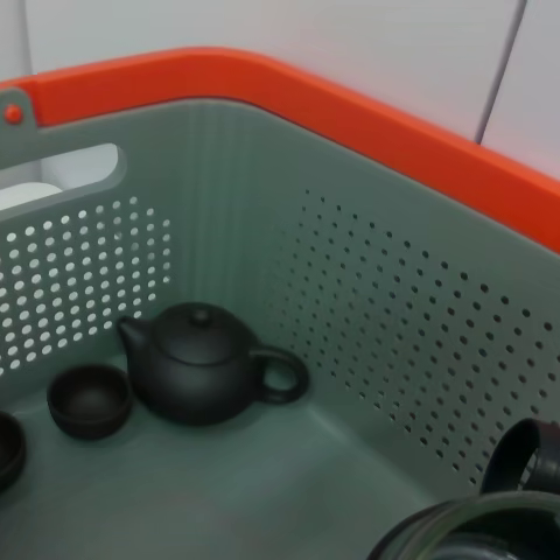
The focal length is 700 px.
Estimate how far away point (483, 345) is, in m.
0.320
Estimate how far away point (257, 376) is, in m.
0.423
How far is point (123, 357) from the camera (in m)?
0.453
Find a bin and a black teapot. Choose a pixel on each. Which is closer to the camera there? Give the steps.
Bin: at (373, 268), depth ≈ 35.6 cm
Black teapot: at (198, 368), depth ≈ 40.0 cm
Compare the depths: 35.6 < 40.0
Closer: bin
